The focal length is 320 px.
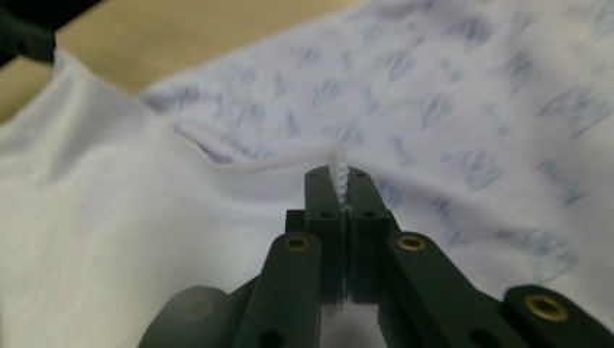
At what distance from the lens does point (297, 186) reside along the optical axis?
18.1 cm

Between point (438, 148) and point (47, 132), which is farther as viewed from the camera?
point (47, 132)

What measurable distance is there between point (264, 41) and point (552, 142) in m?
0.249

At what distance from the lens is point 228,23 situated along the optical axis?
0.345m

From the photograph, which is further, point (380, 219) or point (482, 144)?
point (482, 144)

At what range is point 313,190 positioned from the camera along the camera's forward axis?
0.095m

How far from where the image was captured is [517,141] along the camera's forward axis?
0.597 ft

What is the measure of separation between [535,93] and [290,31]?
0.212 metres

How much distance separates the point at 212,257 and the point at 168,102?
0.534 ft

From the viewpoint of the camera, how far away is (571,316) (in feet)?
0.174

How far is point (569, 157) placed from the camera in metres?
0.170

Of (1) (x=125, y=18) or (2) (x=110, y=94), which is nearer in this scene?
(2) (x=110, y=94)

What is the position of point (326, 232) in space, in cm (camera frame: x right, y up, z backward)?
(0.5, -1.5, -8.1)

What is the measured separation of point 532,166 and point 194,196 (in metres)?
0.202

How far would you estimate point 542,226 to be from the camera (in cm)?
15.5

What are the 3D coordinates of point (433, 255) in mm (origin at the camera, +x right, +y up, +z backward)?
(28, -17, -67)

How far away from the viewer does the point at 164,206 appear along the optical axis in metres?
0.210
